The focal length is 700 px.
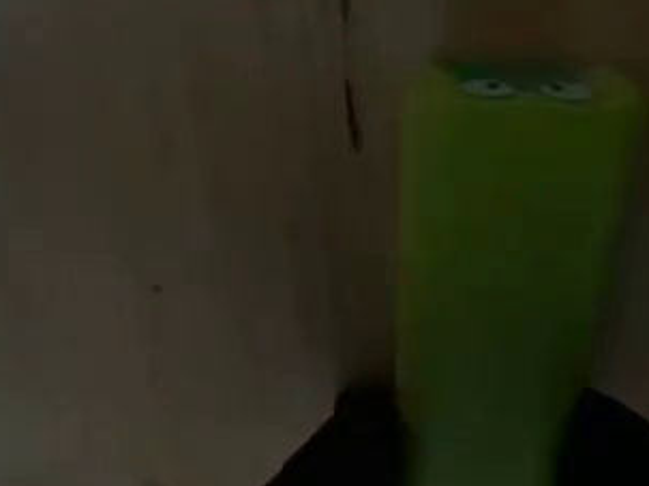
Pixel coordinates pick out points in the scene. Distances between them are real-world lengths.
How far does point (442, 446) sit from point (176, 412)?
4.0 cm

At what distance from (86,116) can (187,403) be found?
4.2cm

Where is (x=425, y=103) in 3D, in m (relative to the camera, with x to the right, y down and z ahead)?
(0.011, -0.014, 0.072)

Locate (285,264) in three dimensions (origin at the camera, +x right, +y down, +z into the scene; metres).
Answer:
(-0.005, 0.003, 0.090)

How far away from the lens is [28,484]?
0.379 ft

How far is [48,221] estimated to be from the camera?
3.65 inches

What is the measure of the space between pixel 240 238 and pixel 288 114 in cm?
1.7

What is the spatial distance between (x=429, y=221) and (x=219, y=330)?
3.5cm

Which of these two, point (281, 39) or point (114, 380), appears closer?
point (281, 39)

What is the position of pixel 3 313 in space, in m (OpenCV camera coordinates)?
(-0.043, 0.010, 0.100)

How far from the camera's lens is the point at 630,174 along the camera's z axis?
74mm

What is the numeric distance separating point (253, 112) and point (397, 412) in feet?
0.140

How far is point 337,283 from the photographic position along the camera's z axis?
91 mm

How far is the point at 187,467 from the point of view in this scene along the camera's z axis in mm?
110

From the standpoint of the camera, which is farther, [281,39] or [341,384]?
[341,384]

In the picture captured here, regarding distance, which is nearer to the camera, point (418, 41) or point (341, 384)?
point (418, 41)

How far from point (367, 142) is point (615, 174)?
0.028 m

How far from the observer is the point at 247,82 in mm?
81

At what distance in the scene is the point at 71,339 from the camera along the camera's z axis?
0.330 ft

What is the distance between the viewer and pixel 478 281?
81 millimetres

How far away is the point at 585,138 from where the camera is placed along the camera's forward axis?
7.0 centimetres
